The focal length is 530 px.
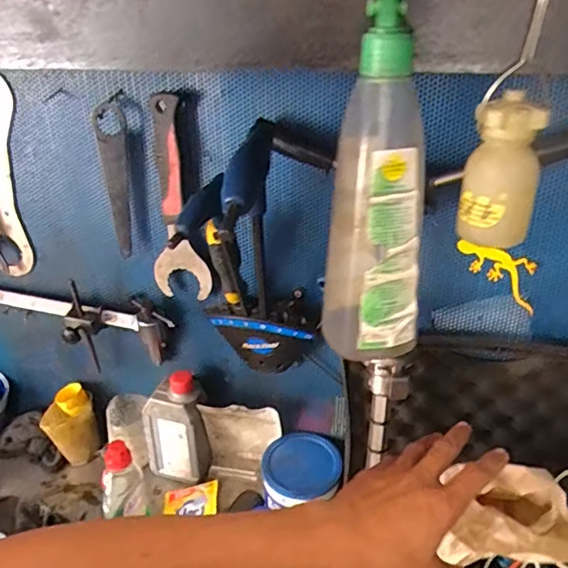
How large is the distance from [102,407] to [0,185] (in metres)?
0.35

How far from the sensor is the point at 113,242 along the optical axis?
2.280ft

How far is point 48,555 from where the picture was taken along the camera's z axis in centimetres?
30.7

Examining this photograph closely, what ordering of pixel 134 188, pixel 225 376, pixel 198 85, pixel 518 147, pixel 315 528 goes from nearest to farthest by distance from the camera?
1. pixel 518 147
2. pixel 315 528
3. pixel 198 85
4. pixel 134 188
5. pixel 225 376

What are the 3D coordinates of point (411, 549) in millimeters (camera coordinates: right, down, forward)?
(92, 191, 378)

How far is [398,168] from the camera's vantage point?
0.954ft

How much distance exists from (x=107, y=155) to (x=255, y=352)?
293 mm

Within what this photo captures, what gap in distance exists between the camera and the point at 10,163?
0.68 meters

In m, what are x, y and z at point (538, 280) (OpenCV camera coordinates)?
(0.275, -0.004, 0.567)

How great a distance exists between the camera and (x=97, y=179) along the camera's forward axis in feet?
2.16

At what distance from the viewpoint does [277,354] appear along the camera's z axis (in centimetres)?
65.2

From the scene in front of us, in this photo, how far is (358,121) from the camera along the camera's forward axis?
0.29 m

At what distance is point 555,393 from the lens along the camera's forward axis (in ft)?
1.95

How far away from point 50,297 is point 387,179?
599 mm

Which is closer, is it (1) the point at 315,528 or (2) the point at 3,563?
(2) the point at 3,563

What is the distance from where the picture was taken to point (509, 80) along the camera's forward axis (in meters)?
0.28

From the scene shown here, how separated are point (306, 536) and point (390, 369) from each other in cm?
21.4

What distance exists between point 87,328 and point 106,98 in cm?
29.3

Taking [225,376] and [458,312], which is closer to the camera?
[458,312]

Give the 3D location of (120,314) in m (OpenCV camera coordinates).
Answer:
(-0.221, 0.041, 0.708)

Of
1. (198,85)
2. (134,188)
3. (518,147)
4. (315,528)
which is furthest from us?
(134,188)

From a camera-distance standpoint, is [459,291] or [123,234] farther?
[123,234]

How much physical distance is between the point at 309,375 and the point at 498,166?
45.8cm
